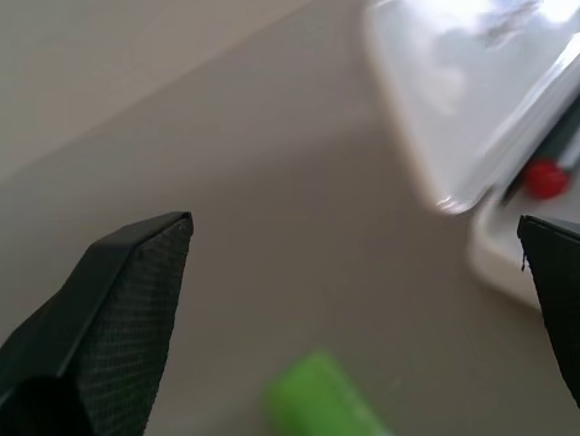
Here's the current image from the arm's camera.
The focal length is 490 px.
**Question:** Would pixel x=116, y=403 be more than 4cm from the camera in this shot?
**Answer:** yep

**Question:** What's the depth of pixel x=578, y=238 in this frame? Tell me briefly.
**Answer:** 7.8cm.

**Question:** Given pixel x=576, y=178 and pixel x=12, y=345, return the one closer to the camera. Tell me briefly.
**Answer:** Pixel x=12, y=345.

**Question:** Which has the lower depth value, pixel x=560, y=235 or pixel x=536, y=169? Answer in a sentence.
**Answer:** That's pixel x=560, y=235.

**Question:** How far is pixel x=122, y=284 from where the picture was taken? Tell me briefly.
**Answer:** Looks like 6.9cm.

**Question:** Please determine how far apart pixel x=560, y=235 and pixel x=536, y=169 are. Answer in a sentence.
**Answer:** I'd say 15.0cm.

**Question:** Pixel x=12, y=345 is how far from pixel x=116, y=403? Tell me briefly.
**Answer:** Roughly 1.5cm.

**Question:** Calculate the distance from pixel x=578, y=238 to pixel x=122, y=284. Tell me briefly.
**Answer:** Close to 7.2cm.

